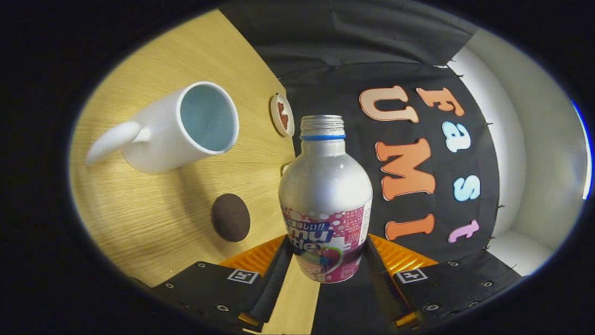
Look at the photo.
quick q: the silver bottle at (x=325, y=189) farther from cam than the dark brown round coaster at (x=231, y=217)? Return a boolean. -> False
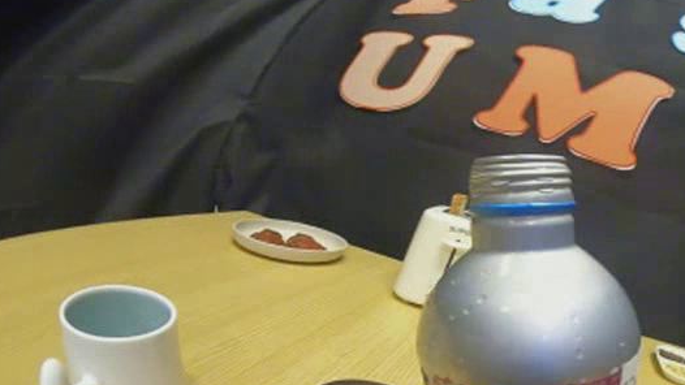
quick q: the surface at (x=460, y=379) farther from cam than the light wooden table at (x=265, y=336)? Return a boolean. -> False
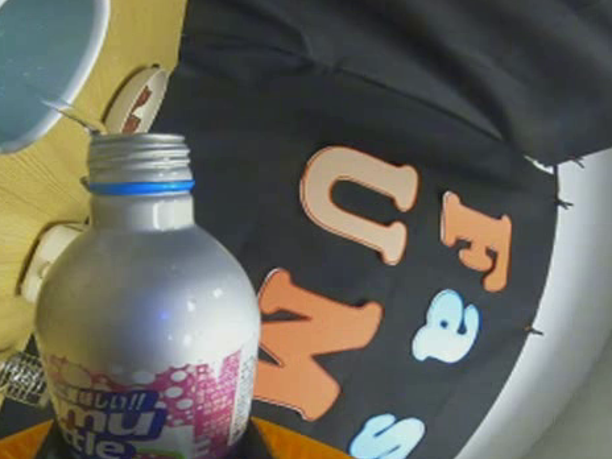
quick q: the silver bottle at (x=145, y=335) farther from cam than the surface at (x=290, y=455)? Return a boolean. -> False
